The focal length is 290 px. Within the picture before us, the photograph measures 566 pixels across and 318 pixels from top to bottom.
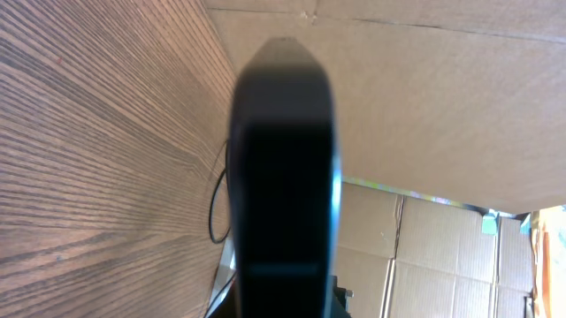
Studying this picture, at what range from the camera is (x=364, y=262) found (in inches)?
36.89

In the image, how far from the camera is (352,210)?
982 mm

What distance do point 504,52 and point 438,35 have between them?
77 mm

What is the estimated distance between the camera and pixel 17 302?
0.174 m

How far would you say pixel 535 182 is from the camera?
2.047 ft

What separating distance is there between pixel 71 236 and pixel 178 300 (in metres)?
0.252

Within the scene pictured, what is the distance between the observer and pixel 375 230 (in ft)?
3.145

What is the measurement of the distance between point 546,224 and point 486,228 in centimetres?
18.5

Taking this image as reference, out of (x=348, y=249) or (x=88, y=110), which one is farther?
(x=348, y=249)

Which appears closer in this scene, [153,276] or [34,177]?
[34,177]

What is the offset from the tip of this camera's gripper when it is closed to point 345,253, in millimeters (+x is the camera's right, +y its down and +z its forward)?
(204, 278, 852)

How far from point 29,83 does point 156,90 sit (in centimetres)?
11.5

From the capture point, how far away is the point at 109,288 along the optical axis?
255mm

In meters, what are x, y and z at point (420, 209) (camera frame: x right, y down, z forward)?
(0.459, 0.169, 0.962)

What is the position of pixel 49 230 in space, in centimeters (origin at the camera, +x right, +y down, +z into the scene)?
(-15.3, 4.6, 18.5)

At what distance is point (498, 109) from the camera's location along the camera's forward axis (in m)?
0.409

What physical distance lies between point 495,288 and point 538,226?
0.246 metres

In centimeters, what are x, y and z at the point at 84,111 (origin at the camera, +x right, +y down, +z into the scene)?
(-13.6, -3.3, 19.4)

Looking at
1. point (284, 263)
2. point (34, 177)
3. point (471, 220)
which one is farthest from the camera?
point (471, 220)

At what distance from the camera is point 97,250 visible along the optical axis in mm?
231

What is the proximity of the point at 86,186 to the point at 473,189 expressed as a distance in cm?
86.7

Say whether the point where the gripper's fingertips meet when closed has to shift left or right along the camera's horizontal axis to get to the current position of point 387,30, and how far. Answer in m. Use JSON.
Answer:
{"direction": "right", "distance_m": 0.115}

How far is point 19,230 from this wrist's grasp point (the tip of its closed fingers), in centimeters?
17.0

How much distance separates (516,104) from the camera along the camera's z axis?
0.389 meters

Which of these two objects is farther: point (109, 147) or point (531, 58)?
point (531, 58)

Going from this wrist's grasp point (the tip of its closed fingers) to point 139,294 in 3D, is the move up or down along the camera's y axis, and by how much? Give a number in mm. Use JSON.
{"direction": "down", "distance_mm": 110}

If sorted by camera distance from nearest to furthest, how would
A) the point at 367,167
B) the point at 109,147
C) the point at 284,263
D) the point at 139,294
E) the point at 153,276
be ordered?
1. the point at 284,263
2. the point at 109,147
3. the point at 139,294
4. the point at 153,276
5. the point at 367,167
